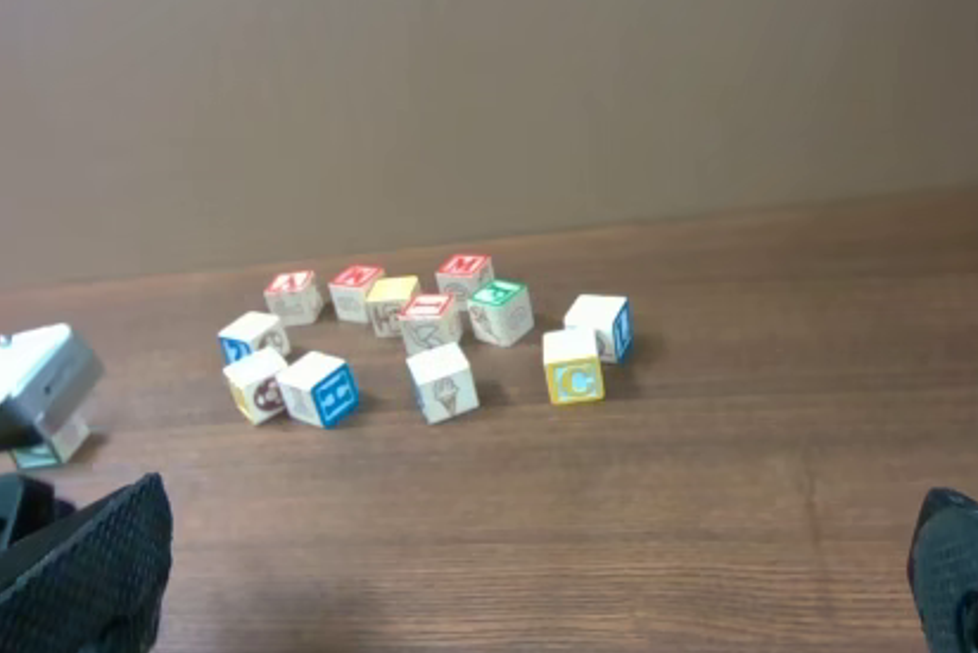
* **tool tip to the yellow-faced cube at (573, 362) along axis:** 28 cm
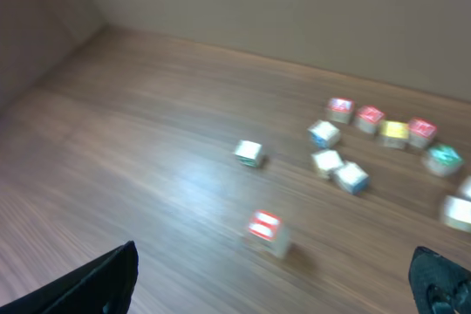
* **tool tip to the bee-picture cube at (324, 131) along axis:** 37 cm
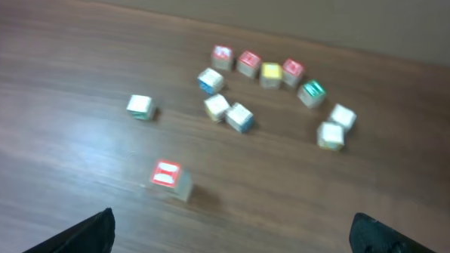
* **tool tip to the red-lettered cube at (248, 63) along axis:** 39 cm
